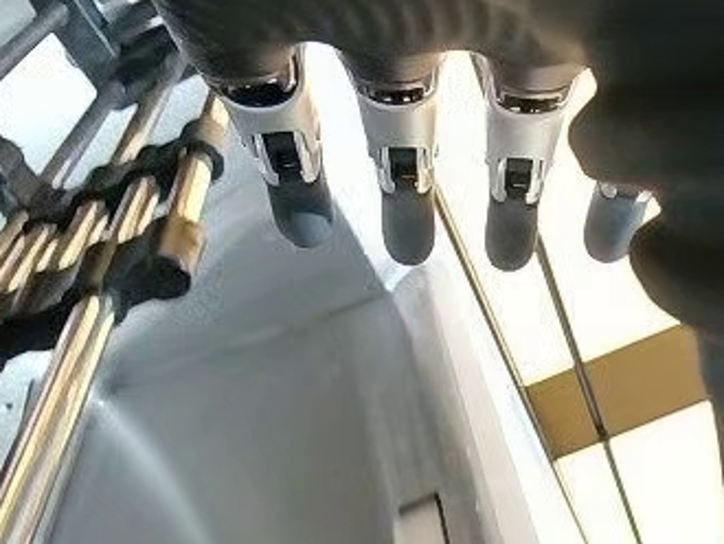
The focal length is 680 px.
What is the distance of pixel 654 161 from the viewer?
56 mm

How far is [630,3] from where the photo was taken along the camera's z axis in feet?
0.173

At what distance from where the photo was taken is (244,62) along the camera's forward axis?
108mm

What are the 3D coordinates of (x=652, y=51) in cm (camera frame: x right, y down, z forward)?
(2.2, -1.6, 5.3)

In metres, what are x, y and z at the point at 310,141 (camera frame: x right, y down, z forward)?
(-0.010, -0.026, 0.152)

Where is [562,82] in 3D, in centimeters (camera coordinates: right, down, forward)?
(3.9, -3.6, 13.9)

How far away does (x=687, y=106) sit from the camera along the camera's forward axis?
5.2cm

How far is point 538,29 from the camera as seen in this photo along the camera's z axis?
0.220 ft

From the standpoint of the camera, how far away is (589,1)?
5.6cm

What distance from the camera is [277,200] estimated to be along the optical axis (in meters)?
0.163

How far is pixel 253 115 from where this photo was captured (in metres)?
0.140

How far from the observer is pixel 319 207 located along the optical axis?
0.537 ft
